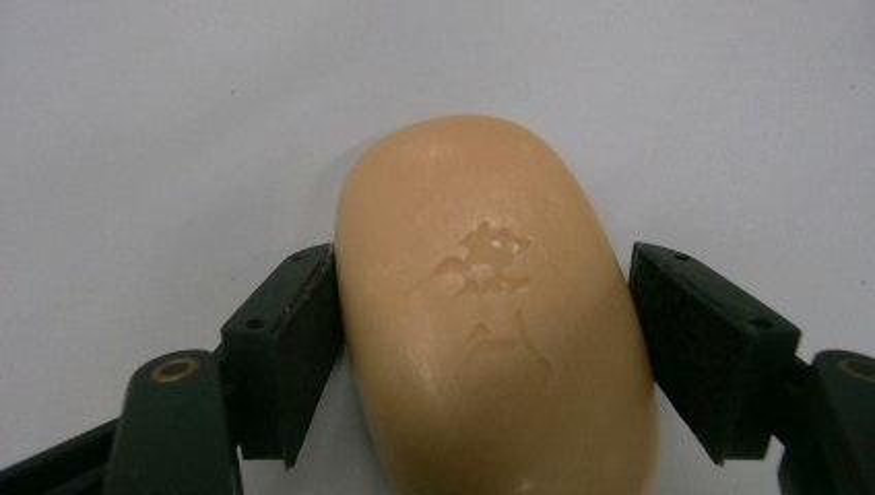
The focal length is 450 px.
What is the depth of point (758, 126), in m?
0.126
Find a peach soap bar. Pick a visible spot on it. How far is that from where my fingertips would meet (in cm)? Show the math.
Where the fingertips would meet: at (475, 277), depth ≈ 11.4 cm
Peach soap bar: at (496, 343), depth ≈ 7.4 cm
Forward = object depth − fingertip depth = 7.4 − 11.4 = -4.0 cm
Right of the fingertips ≈ 0.0 cm
Down from the fingertips ≈ 0.8 cm
Straight-line distance = √(forward² + right² + down²) = √((-4.0)² + 0.0² + 0.8²) = 4.1 cm
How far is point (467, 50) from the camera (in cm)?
12.9
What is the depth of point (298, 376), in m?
0.072
